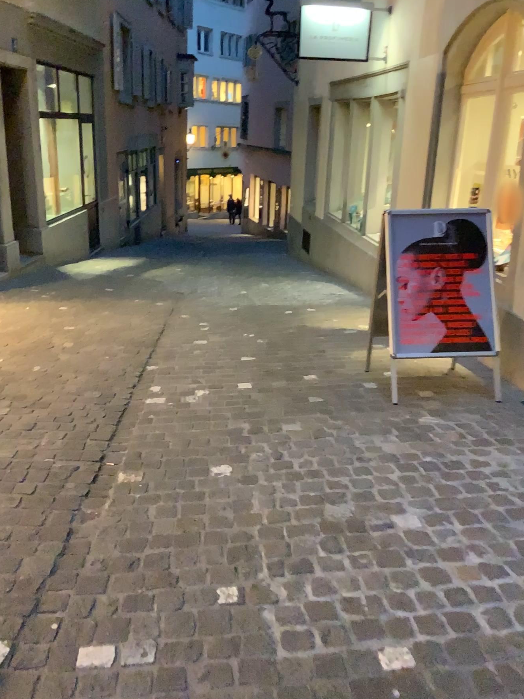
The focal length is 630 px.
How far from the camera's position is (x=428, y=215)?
3.79m

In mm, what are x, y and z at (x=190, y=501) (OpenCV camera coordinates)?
(-294, 622, 2607)

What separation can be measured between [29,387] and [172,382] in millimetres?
874

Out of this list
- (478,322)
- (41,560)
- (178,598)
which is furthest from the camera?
(478,322)

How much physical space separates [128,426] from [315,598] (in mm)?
1668

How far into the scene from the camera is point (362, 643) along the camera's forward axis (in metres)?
1.82

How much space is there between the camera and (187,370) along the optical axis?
4.34 metres

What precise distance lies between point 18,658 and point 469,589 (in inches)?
53.9

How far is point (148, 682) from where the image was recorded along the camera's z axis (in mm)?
1698

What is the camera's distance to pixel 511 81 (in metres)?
4.26

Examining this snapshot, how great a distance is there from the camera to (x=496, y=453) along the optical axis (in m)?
2.99

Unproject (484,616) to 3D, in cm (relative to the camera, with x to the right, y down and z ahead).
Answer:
(67, 80, 192)

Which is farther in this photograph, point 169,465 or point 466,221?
point 466,221

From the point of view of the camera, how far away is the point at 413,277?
3707mm

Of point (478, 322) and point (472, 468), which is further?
point (478, 322)

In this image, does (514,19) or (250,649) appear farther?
(514,19)

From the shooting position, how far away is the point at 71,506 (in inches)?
101

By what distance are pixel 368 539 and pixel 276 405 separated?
4.72ft

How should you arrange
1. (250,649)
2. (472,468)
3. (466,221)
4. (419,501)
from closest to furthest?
(250,649), (419,501), (472,468), (466,221)

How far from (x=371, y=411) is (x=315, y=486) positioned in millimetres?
965

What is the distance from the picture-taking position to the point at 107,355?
4.64 meters

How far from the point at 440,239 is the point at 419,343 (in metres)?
0.64

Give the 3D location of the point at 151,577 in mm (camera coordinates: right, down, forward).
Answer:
(-366, 759, 2114)
